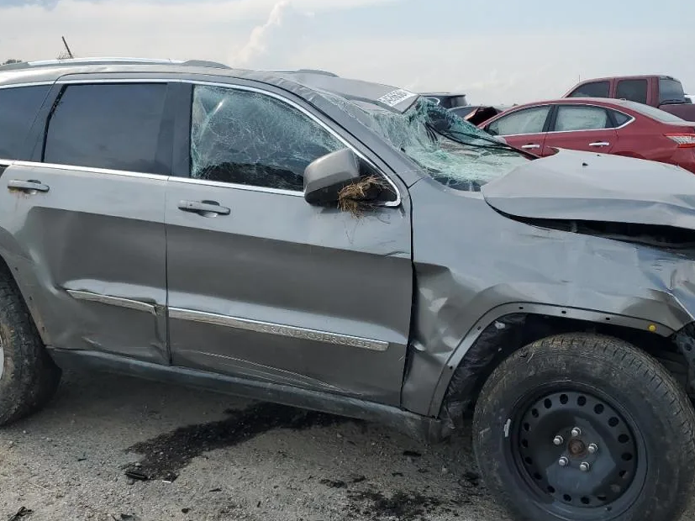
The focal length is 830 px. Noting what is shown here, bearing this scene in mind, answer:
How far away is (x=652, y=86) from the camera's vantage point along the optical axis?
14.7 meters

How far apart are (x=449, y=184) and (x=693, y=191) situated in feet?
3.25

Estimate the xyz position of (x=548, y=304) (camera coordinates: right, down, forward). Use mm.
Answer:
(756, 166, 3106)

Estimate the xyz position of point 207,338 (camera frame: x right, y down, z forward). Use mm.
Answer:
(-637, 354, 3795)

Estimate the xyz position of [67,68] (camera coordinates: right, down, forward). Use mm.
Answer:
(-1468, -1008, 4439)

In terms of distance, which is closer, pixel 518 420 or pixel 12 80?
pixel 518 420

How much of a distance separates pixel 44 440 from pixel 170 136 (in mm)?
1727

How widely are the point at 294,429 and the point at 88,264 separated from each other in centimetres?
134

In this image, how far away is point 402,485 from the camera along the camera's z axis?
3782 mm

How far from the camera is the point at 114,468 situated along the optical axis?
400 centimetres

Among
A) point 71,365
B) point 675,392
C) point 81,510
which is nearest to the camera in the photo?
point 675,392

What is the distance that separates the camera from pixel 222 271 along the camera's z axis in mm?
3694

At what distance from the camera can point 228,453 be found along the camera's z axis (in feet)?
13.5

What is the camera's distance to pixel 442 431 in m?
3.44

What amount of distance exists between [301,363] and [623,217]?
1.47 m

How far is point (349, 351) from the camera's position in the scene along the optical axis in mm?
3478

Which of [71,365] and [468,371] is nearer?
[468,371]

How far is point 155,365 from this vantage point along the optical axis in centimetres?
401

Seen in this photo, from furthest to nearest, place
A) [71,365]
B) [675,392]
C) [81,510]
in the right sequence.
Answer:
[71,365] → [81,510] → [675,392]

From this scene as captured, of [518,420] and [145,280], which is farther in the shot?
[145,280]

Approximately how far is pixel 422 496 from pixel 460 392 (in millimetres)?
591

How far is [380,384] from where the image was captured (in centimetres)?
347

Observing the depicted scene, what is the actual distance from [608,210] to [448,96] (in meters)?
15.2
